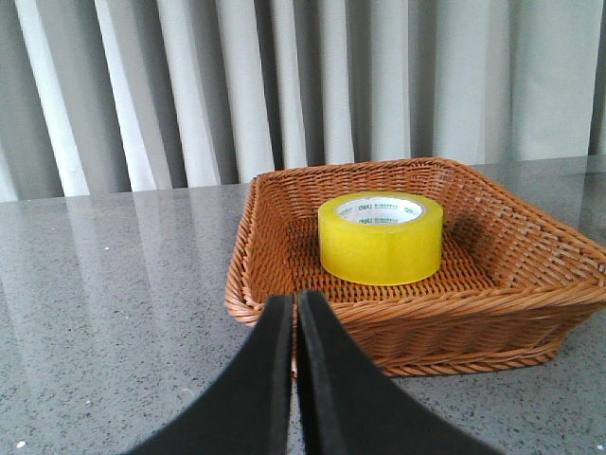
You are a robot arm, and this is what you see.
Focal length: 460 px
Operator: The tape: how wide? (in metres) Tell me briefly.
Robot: Probably around 0.107 m.
